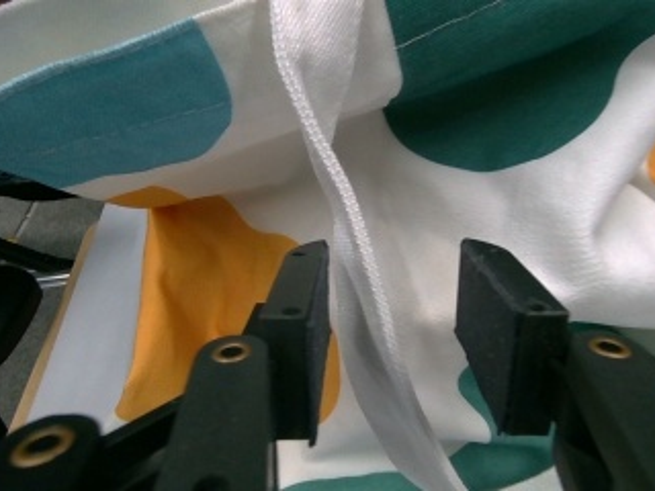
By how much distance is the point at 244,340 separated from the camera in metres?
0.072

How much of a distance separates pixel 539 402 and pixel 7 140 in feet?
0.494

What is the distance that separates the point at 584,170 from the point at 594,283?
41mm

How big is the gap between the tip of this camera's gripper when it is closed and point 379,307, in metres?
0.025

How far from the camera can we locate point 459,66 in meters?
0.144

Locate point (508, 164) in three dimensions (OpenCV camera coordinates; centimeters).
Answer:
(7.1, -3.2, 17.0)

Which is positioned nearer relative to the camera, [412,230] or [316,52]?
[316,52]

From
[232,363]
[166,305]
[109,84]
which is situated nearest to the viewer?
[232,363]

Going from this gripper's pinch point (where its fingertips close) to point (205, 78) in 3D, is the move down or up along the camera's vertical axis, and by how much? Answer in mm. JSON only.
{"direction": "up", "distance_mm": 55}

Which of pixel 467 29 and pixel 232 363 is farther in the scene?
pixel 467 29

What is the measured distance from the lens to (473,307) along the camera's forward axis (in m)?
0.093

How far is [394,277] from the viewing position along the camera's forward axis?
0.591ft

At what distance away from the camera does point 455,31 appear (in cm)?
13.1

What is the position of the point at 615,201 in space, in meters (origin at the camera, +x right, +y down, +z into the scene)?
(0.106, -0.016, 0.157)

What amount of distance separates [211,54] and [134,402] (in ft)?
0.554

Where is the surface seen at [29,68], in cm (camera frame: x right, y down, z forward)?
(-7.8, -4.6, 12.1)

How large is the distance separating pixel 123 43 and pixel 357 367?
101 mm

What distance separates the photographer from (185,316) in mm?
237

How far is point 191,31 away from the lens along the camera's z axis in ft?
0.373

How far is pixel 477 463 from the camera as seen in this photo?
0.642 feet

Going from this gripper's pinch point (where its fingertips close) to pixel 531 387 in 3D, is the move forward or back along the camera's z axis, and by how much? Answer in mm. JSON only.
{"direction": "back", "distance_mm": 38}

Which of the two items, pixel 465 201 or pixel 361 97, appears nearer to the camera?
pixel 361 97

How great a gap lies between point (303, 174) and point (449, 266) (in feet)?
0.280

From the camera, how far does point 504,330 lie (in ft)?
0.248

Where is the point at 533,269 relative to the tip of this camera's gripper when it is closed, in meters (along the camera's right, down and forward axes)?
(0.059, 0.000, 0.046)

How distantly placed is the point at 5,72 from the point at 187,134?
0.047 m

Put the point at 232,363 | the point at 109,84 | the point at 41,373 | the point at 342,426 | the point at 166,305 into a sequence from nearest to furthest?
the point at 232,363
the point at 109,84
the point at 342,426
the point at 166,305
the point at 41,373
